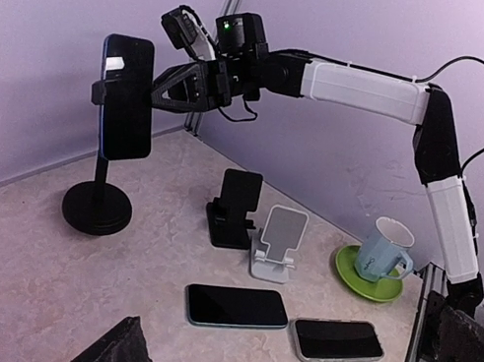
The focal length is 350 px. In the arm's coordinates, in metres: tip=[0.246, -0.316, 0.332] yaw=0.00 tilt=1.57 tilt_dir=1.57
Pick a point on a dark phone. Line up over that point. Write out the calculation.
Dark phone: at (128, 56)
Where the gripper would land: below the image
Offset right in the image ~ -0.187 m
Offset up in the image ~ 0.319 m
Image right, in the arm's axes = (cos(yaw), sin(yaw)) = (cos(0.00), sin(0.00)) = (1.000, 0.000)
Image up, in the arm's axes = (-sin(yaw), cos(yaw)) = (0.000, 1.000)
Move = offset right * image right + offset up * image up = -0.187 * (1.000, 0.000) + 0.319 * (0.000, 1.000) = (-0.187, 0.319) m
New position = tip + move = (0.246, -0.316) + (-0.187, 0.319) = (0.059, 0.003) m
Length of the move = sqrt((-0.187)**2 + 0.319**2) = 0.370 m
Lined up to begin with (within 0.02 m)? 0.370 >= 0.02, so no
